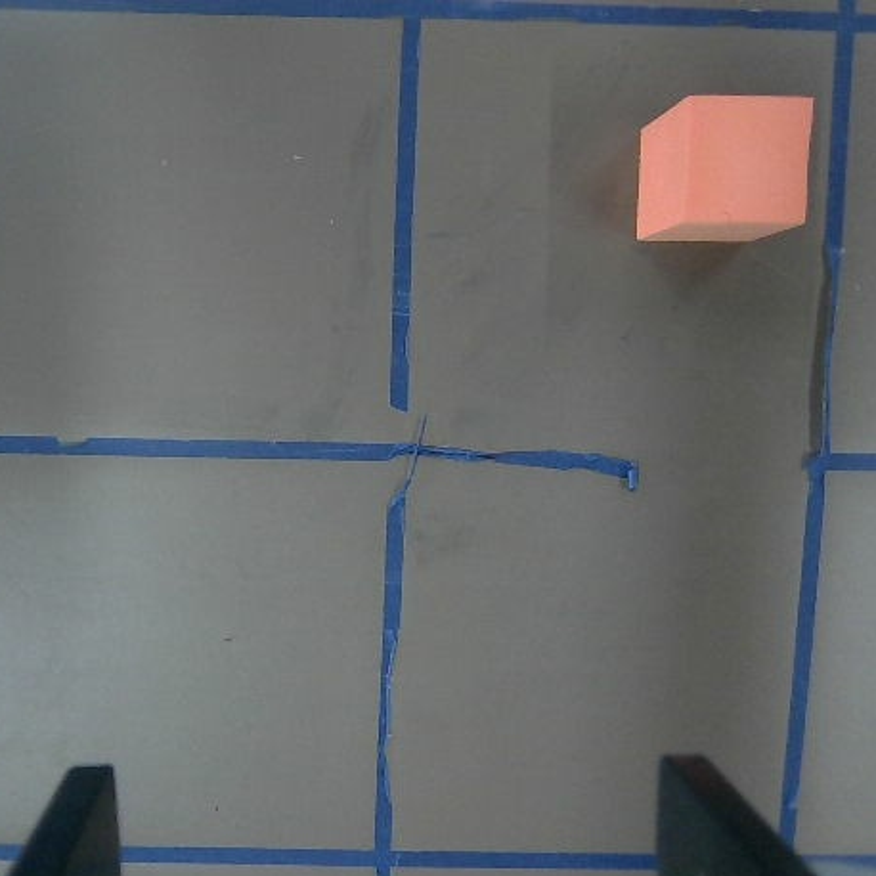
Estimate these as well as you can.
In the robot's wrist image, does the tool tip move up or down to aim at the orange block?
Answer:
Up
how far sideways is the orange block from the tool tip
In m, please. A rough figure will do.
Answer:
Right by 0.18 metres
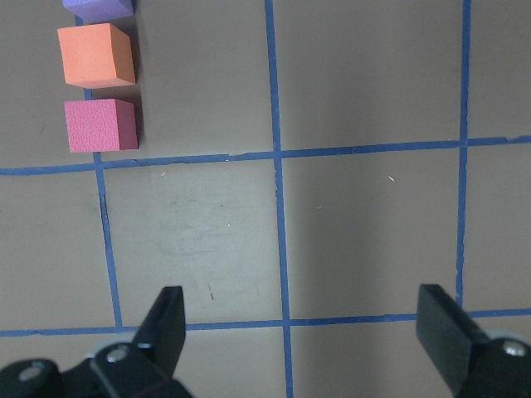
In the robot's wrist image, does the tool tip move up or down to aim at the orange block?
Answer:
Up
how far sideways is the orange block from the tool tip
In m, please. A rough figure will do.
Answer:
Left by 0.22 metres
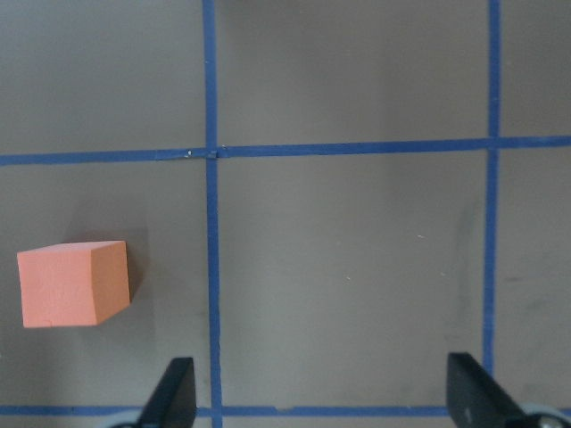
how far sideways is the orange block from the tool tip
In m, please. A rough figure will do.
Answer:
Left by 0.18 metres
